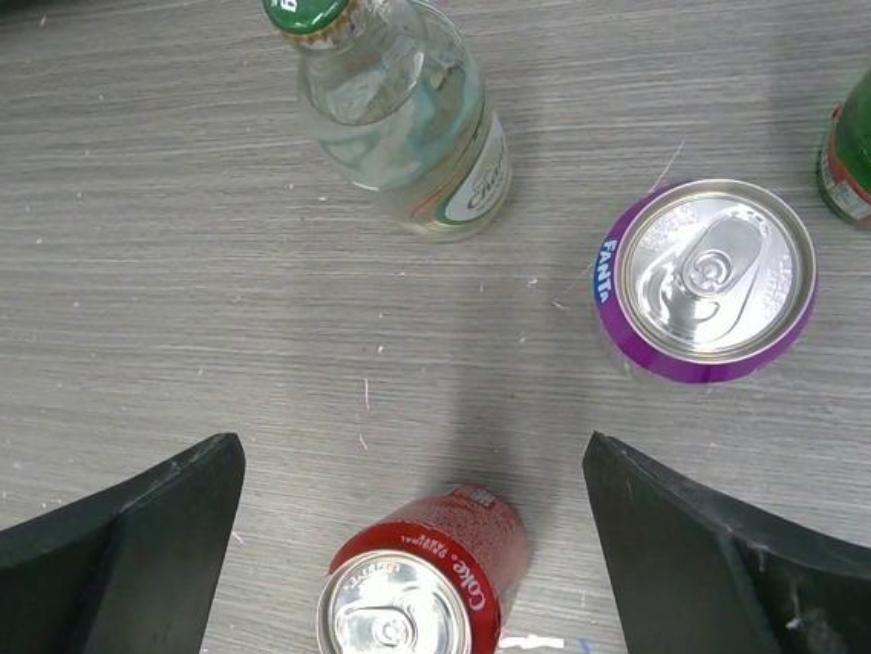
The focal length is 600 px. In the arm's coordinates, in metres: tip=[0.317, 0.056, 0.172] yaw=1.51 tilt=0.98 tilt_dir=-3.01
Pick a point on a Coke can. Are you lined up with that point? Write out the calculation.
Coke can: pixel (417, 598)
Where the gripper would land, going straight down: (503, 434)
Error right in the picture ≈ -0.012 m
Error up in the picture ≈ -0.050 m
Picture right, in the arm's axes = (cos(yaw), sin(yaw)) = (cos(1.51), sin(1.51)) = (0.061, 0.998)
Picture up, in the arm's axes = (-sin(yaw), cos(yaw)) = (-0.998, 0.061)
Move = error right * picture right + error up * picture up = -0.012 * (0.061, 0.998) + (-0.050) * (-0.998, 0.061) = (0.049, -0.015) m
Target = tip + move = (0.317, 0.056) + (0.049, -0.015) = (0.366, 0.041) m
Length of the move = sqrt(0.049^2 + (-0.015)^2) = 0.051 m
Lined up (within 0.02 m)? 0.051 >= 0.02, so no
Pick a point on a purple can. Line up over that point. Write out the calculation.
Purple can: pixel (706, 271)
Where the gripper would land, going straight down: (503, 434)
Error right in the picture ≈ 0.076 m
Error up in the picture ≈ 0.050 m
Picture right, in the arm's axes = (cos(yaw), sin(yaw)) = (cos(1.51), sin(1.51)) = (0.061, 0.998)
Picture up, in the arm's axes = (-sin(yaw), cos(yaw)) = (-0.998, 0.061)
Move = error right * picture right + error up * picture up = 0.076 * (0.061, 0.998) + 0.050 * (-0.998, 0.061) = (-0.045, 0.079) m
Target = tip + move = (0.317, 0.056) + (-0.045, 0.079) = (0.272, 0.135) m
Length of the move = sqrt((-0.045)^2 + 0.079^2) = 0.091 m
Lined up already (within 0.02 m)? 0.091 >= 0.02, so no
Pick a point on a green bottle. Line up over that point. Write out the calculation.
Green bottle: pixel (868, 153)
Where the gripper would land, going straight down: (503, 434)
Error right in the picture ≈ 0.141 m
Error up in the picture ≈ 0.102 m
Picture right, in the arm's axes = (cos(yaw), sin(yaw)) = (cos(1.51), sin(1.51)) = (0.061, 0.998)
Picture up, in the arm's axes = (-sin(yaw), cos(yaw)) = (-0.998, 0.061)
Move = error right * picture right + error up * picture up = 0.141 * (0.061, 0.998) + 0.102 * (-0.998, 0.061) = (-0.093, 0.147) m
Target = tip + move = (0.317, 0.056) + (-0.093, 0.147) = (0.224, 0.203) m
Length of the move = sqrt((-0.093)^2 + 0.147^2) = 0.174 m
Lined up already (within 0.02 m)? 0.174 >= 0.02, so no
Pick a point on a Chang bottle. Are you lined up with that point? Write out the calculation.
Chang bottle: pixel (395, 107)
Where the gripper would land, going straight down: (503, 434)
Error right in the picture ≈ -0.013 m
Error up in the picture ≈ 0.105 m
Picture right, in the arm's axes = (cos(yaw), sin(yaw)) = (cos(1.51), sin(1.51)) = (0.061, 0.998)
Picture up, in the arm's axes = (-sin(yaw), cos(yaw)) = (-0.998, 0.061)
Move = error right * picture right + error up * picture up = -0.013 * (0.061, 0.998) + 0.105 * (-0.998, 0.061) = (-0.106, -0.007) m
Target = tip + move = (0.317, 0.056) + (-0.106, -0.007) = (0.211, 0.049) m
Length of the move = sqrt((-0.106)^2 + (-0.007)^2) = 0.106 m
Lined up (within 0.02 m)? 0.106 >= 0.02, so no
